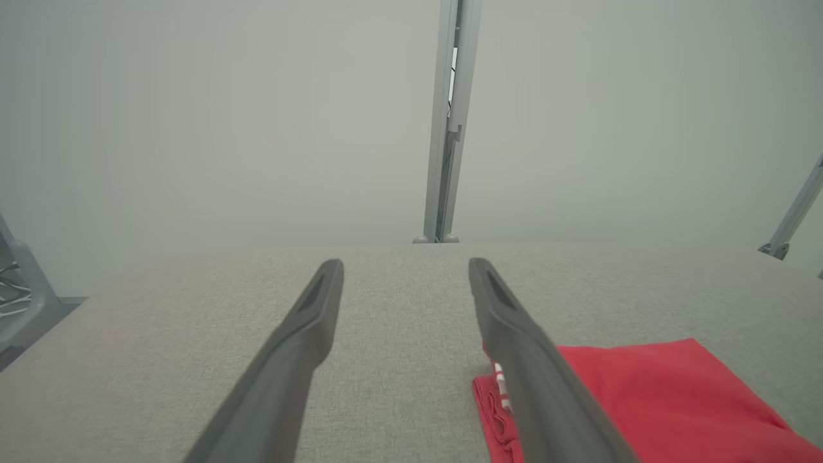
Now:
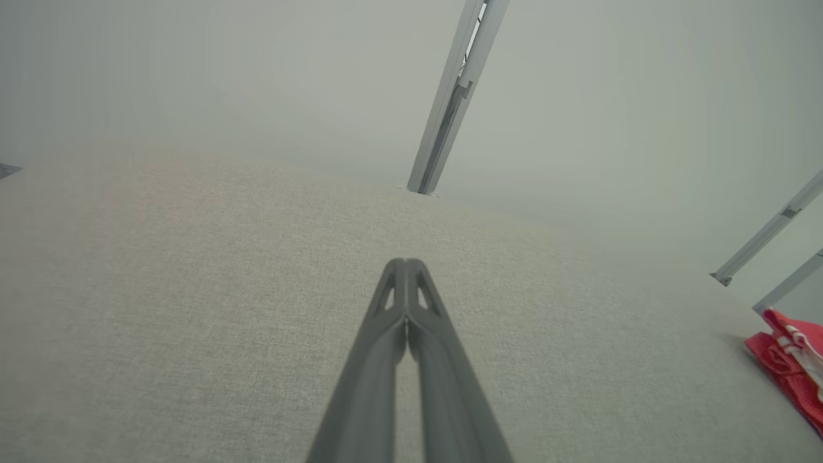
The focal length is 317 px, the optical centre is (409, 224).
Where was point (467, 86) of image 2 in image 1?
[457, 130]
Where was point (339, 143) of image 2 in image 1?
[351, 210]
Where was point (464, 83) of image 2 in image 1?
[454, 128]
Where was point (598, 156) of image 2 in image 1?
[605, 160]
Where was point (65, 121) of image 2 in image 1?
[106, 248]
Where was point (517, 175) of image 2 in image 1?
[530, 198]
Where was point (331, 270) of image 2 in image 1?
[363, 351]
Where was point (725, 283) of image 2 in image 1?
[782, 253]
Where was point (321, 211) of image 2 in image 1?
[344, 289]
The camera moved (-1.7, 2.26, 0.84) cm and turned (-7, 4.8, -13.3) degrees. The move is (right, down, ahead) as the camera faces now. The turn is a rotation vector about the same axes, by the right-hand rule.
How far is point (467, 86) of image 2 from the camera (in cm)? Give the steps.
Same point in image 1: (457, 130)
Lens distortion: small
Corrected for the turn = (457, 130) rotated by (7, -4.8, 13.3) degrees = (457, 99)
Disparity in y = 99 − 86 = 13 px
Pixels from centre = 99 − 224 = -125 px
Depth = (focal length × move down − pixels from centre × move ahead) ÷ disparity = (317 × 2.26 − (-125) × 0.84) ÷ 13 = (716.42 − (-105)) ÷ 13 = 821.42 ÷ 13 = 63.2 cm
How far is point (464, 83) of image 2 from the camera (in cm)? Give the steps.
Same point in image 1: (454, 128)
Lens distortion: small
Corrected for the turn = (454, 128) rotated by (7, -4.8, 13.3) degrees = (455, 96)
Disparity in y = 96 − 83 = 13 px
Pixels from centre = 96 − 224 = -128 px
Depth = (focal length × move down − pixels from centre × move ahead) ÷ disparity = (317 × 2.26 − (-128) × 0.84) ÷ 13 = (716.42 − (-107.52)) ÷ 13 = 823.94 ÷ 13 = 63.4 cm
